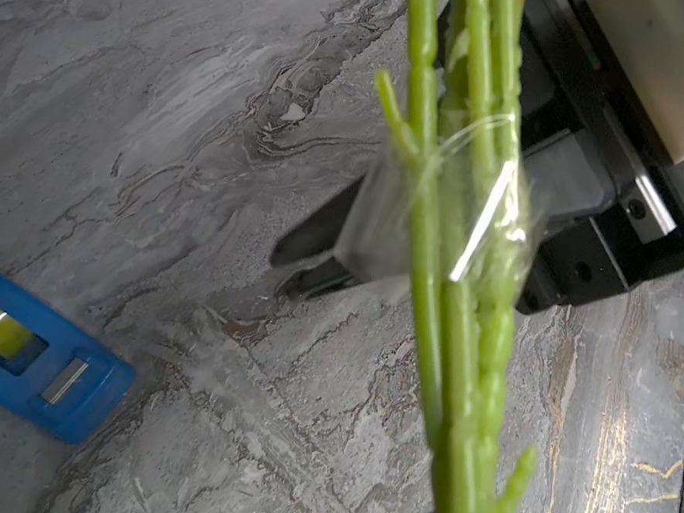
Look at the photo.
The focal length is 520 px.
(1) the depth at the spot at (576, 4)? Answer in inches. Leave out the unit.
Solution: 5.2
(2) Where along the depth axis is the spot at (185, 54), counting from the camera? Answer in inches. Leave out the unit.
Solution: 20.2
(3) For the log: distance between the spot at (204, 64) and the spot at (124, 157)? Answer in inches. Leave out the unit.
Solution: 4.3
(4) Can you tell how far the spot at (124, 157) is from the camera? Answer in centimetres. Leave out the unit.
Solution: 46.4
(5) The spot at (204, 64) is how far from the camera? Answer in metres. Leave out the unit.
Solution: 0.507
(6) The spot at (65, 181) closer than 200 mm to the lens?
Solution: no
